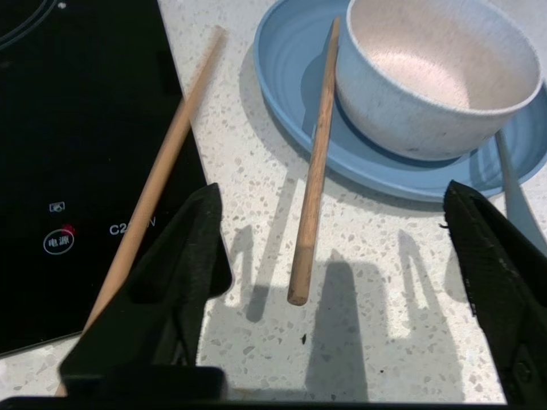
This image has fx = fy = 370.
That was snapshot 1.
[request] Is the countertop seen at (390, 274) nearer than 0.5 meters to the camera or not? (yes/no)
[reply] Yes.
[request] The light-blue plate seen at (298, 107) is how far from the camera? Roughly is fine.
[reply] 0.23 meters.
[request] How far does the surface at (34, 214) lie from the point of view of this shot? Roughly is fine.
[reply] 0.18 meters.
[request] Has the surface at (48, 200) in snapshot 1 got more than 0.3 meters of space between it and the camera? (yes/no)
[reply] No.
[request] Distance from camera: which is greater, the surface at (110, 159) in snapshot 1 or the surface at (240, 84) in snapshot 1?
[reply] The surface at (240, 84) in snapshot 1.
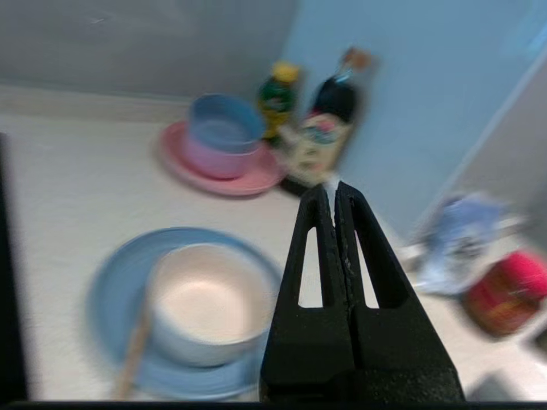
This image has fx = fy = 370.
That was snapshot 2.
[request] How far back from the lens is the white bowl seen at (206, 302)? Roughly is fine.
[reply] 0.35 meters.
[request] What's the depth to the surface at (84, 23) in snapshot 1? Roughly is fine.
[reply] 0.26 meters.
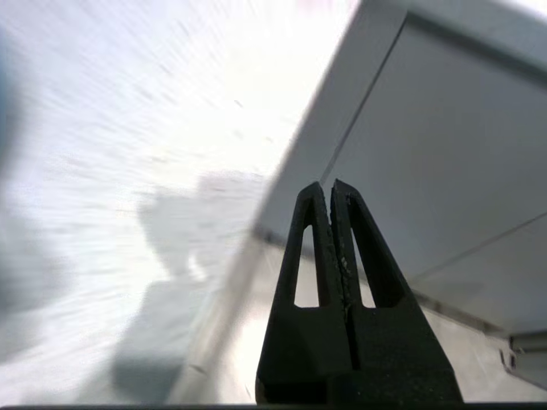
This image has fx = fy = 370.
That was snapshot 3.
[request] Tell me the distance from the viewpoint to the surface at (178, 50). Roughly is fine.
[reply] 0.20 meters.
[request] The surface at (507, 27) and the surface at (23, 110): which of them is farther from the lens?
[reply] The surface at (507, 27).
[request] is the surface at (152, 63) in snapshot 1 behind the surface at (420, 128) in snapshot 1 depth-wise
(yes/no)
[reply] Yes.
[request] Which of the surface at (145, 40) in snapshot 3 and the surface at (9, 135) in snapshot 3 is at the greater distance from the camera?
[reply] The surface at (145, 40) in snapshot 3.
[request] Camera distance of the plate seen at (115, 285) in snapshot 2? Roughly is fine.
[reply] 0.36 meters.
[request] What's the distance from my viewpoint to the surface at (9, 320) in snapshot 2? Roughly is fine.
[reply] 0.32 meters.
